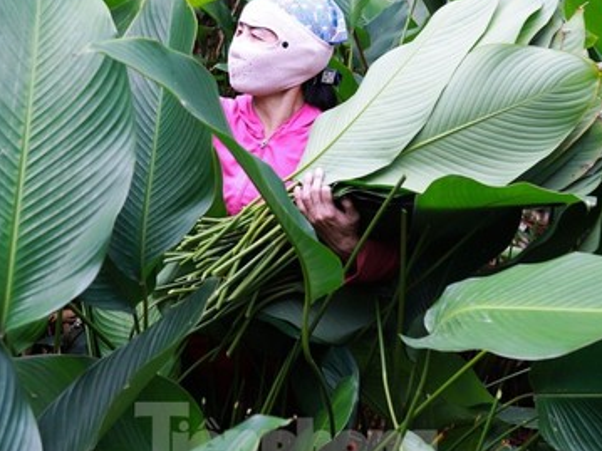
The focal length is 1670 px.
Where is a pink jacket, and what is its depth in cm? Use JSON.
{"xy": [284, 166], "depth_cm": 327.3}
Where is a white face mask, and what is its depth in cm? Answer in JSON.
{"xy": [274, 52], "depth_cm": 328.0}
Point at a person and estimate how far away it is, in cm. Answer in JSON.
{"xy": [289, 116], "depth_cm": 338.7}
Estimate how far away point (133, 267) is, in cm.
255.8
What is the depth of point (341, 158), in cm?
269.6
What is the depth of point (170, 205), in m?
2.561
